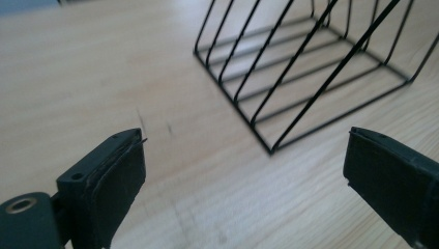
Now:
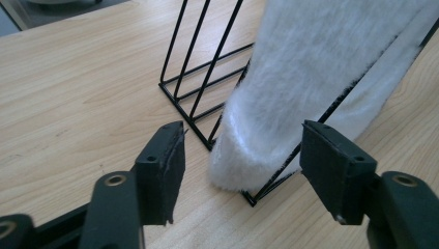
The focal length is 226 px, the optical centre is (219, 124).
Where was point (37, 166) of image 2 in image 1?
[86, 106]
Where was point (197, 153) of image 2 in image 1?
[223, 108]
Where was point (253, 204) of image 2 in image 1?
[270, 154]
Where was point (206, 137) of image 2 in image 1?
[232, 97]
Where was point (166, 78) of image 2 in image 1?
[199, 48]
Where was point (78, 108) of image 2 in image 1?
[121, 65]
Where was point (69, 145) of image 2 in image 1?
[113, 93]
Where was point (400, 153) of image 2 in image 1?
[420, 126]
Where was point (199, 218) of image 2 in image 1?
[221, 159]
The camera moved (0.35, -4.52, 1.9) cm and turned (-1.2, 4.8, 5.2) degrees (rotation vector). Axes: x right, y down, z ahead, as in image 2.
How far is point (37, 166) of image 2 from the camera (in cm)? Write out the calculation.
In image 1: (86, 106)
Lens distortion: small
Corrected for the turn = (86, 106) rotated by (1.2, -4.8, -5.2) degrees = (58, 114)
Shift in y = 114 - 166 = -52 px
Pixels from centre = 114 - 124 = -10 px
Depth = (focal length · move down - pixels from centre · move ahead) / shift = (226 · (-4.52) - (-10) · 1.9) / (-52) = (-1021.52 - (-19)) / (-52) = -1002.52 / (-52) = 19.3 cm
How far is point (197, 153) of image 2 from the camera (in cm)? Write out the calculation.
In image 1: (223, 108)
Lens distortion: small
Corrected for the turn = (223, 108) rotated by (1.2, -4.8, -5.2) degrees = (202, 104)
Shift in y = 104 - 153 = -49 px
Pixels from centre = 104 - 124 = -20 px
Depth = (focal length · move down - pixels from centre · move ahead) / shift = (226 · (-4.52) - (-20) · 1.9) / (-49) = (-1021.52 - (-38)) / (-49) = -983.52 / (-49) = 20.1 cm
